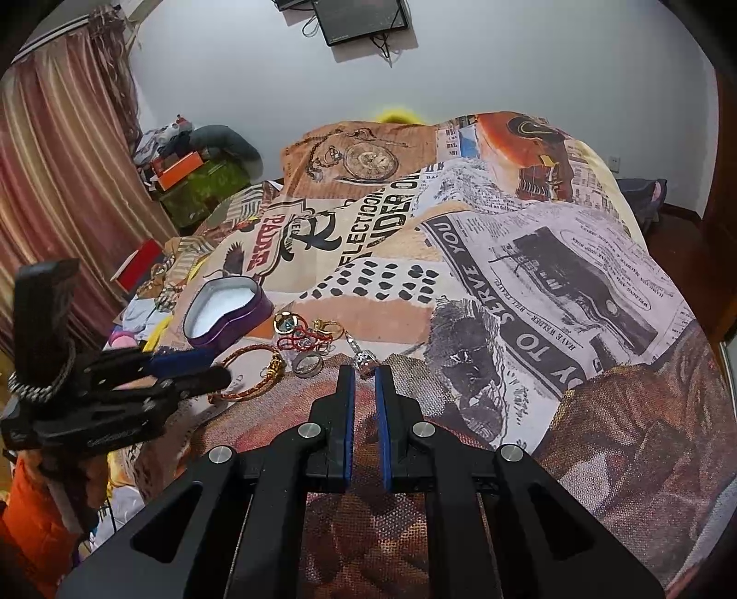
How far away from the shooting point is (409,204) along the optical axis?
358 millimetres

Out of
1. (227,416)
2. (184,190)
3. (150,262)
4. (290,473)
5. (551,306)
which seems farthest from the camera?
(184,190)

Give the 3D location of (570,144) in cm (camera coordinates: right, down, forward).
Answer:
(47.5, -36.0, 43.0)

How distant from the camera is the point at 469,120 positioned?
2.130 ft

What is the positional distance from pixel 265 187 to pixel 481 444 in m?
1.155

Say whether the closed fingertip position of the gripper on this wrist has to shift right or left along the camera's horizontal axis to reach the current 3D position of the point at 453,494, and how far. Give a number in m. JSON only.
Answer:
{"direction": "right", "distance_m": 0.021}

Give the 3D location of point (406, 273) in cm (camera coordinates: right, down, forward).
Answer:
(3.9, -2.6, 23.2)

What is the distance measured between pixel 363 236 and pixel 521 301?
205 mm

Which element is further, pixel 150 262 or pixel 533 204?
pixel 150 262

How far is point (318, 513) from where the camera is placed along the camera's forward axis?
0.318ft

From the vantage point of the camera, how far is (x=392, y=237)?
271 millimetres

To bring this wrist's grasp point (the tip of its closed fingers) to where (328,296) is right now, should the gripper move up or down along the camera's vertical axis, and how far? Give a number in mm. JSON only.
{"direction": "up", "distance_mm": 44}

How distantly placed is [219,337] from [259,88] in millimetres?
1652

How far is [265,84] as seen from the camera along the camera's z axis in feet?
3.913

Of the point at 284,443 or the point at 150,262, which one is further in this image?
the point at 150,262

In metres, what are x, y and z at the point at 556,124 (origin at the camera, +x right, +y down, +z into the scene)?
(0.982, -0.900, 0.943)

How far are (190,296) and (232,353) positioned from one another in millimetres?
196

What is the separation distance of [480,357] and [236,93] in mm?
1893

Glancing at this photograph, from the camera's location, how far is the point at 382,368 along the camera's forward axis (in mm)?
117

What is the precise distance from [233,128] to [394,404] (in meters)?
1.981

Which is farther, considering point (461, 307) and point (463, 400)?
point (461, 307)

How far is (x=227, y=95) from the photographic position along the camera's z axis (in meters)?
1.266

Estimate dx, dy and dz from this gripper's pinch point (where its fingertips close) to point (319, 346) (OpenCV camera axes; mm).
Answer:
(-29, -7, 73)

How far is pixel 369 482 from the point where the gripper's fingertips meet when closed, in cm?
4.6

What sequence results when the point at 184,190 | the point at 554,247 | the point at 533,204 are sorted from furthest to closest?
the point at 184,190
the point at 533,204
the point at 554,247

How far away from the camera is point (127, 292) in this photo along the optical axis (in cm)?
96.0

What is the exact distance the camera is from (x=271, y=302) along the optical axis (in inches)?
12.65
